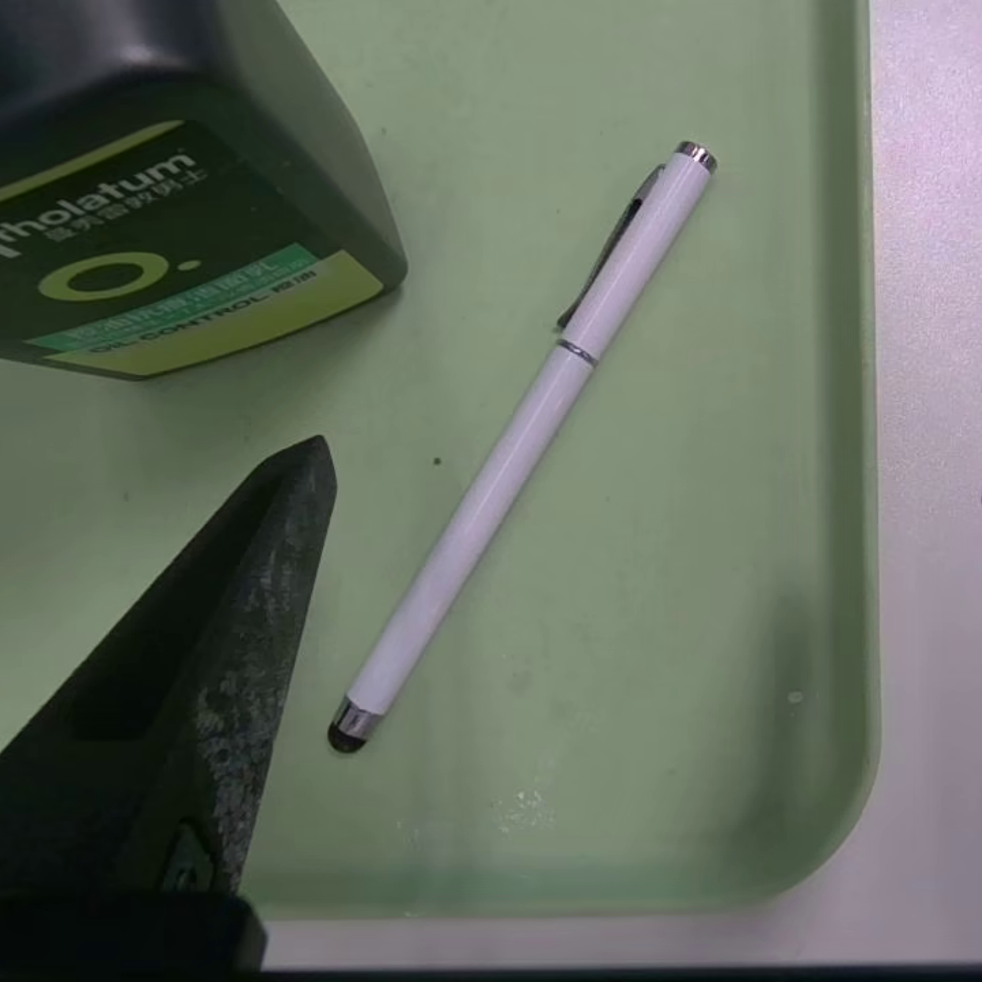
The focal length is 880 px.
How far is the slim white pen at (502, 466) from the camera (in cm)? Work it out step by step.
Actual size ≈ 14.0 cm
Opposite edges: (333, 746), (698, 144)
Size in the image = √((698 - 333)² + (746 - 144)²) = 704 px
Distance from the camera = focal length · actual size / size in the image = 880 · 14.0 / 704 = 17.5 cm
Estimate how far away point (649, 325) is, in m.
0.18
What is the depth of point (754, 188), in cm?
18.0
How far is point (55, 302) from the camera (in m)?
0.12
